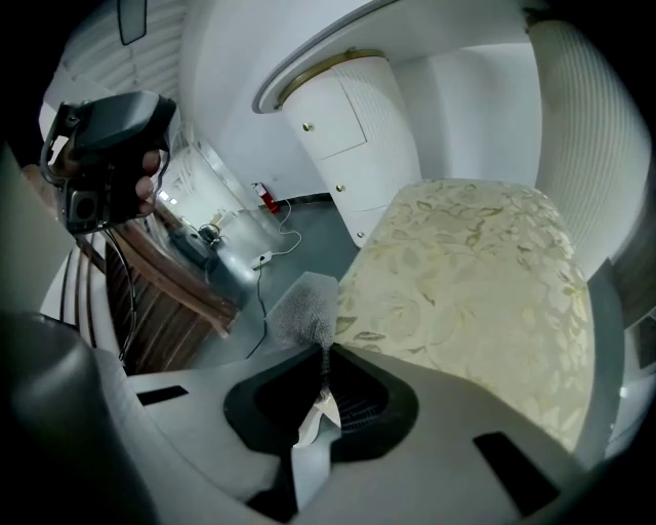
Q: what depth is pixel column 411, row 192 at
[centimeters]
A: approx. 20.3cm
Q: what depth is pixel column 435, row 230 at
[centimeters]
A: approx. 13.8cm
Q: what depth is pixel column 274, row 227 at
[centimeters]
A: approx. 166.3cm
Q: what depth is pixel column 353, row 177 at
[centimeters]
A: approx. 46.4cm
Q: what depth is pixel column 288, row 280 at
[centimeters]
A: approx. 94.5cm
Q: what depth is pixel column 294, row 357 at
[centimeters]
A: approx. 8.7cm
